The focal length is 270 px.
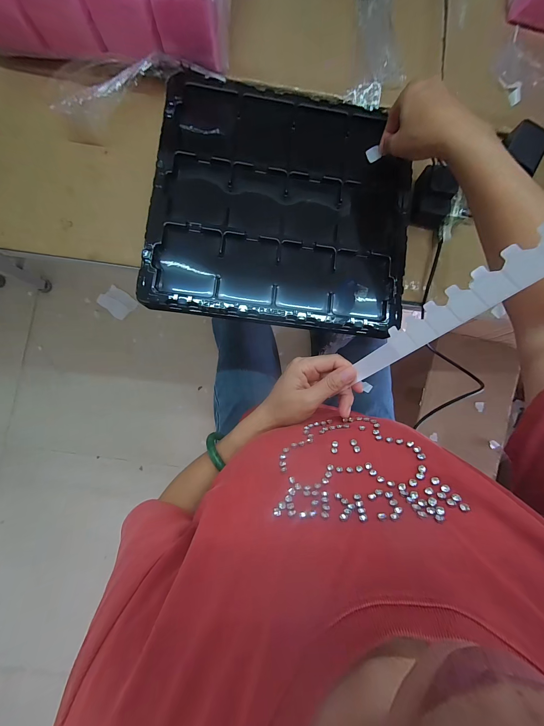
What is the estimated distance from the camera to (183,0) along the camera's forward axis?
0.323 metres

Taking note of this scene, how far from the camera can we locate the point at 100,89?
36.3cm

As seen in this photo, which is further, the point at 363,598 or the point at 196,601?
the point at 196,601

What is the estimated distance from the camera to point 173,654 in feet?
0.514

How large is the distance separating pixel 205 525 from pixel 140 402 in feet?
3.349

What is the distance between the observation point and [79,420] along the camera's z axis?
3.587 ft

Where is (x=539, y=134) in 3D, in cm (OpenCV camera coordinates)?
(41.3, -35.2, 41.5)

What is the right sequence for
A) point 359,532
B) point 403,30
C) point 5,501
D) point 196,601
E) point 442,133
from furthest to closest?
point 5,501
point 403,30
point 442,133
point 359,532
point 196,601

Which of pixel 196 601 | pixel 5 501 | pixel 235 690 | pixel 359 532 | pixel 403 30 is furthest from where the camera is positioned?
pixel 5 501

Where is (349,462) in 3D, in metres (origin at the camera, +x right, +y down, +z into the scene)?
(0.078, 0.101, 0.271)

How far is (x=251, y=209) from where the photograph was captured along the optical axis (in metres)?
0.390

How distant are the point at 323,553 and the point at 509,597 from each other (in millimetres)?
108

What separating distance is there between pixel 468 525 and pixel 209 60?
63.5 cm

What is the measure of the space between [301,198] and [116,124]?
28.9 cm

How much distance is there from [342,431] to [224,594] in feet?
0.599

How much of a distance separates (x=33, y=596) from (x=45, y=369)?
0.925 m

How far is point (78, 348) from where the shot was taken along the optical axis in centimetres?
109.0

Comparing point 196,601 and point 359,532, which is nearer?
point 196,601

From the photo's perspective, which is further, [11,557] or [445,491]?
[11,557]

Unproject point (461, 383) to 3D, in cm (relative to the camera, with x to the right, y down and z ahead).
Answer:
(44.6, 4.9, 63.1)

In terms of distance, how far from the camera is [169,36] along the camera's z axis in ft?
1.184

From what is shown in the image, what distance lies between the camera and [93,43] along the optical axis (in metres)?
0.368

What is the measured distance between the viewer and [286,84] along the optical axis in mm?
427
